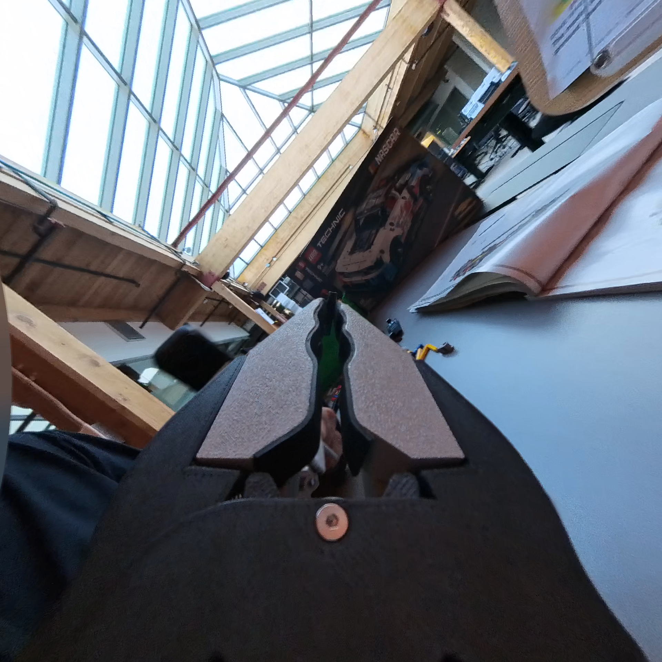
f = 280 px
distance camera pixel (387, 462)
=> ~0.067m
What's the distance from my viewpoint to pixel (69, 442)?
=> ~0.340m
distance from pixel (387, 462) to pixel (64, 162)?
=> ~4.935m
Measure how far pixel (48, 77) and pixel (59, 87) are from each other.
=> ~0.116m
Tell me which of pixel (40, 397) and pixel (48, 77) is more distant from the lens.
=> pixel (48, 77)
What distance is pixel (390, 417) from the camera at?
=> ~0.074m
